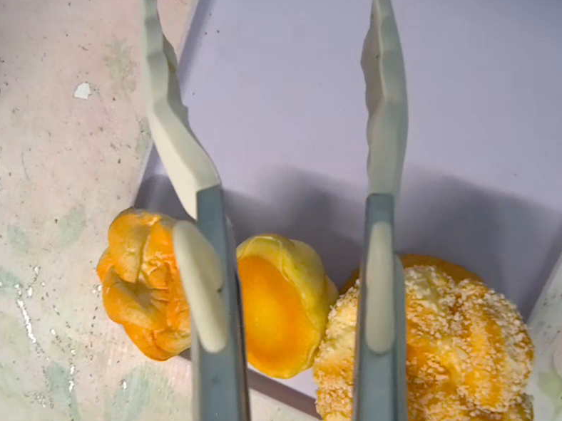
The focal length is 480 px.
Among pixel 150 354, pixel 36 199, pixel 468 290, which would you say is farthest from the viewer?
pixel 36 199

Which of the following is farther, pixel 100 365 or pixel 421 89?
pixel 100 365

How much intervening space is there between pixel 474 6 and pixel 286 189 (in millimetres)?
157

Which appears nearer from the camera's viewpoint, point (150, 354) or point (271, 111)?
point (150, 354)

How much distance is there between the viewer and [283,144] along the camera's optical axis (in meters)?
0.33

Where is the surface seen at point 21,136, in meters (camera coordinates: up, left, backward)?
(0.046, 0.180, -0.348)

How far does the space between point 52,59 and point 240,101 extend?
132 mm

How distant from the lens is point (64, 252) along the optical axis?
1.147 ft

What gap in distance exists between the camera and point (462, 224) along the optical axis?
31.6 centimetres

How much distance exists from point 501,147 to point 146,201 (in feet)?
0.78

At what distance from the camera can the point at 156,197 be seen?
33.7cm

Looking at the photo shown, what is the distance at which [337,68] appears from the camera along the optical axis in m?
0.32

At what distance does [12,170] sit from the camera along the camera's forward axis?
0.35m

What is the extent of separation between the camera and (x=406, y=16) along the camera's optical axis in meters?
0.31

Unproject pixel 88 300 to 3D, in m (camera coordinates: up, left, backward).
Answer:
(-0.064, 0.139, -0.350)

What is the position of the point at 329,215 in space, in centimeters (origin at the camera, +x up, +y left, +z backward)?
(-0.5, -3.3, -32.5)

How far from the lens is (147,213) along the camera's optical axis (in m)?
0.30

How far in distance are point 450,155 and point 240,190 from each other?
0.14 meters

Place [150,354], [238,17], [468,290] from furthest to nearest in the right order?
1. [238,17]
2. [150,354]
3. [468,290]

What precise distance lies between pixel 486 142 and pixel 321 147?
0.347 feet

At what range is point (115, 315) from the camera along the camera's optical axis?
11.54 inches

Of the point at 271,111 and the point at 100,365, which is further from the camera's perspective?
the point at 100,365

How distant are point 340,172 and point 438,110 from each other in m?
0.07
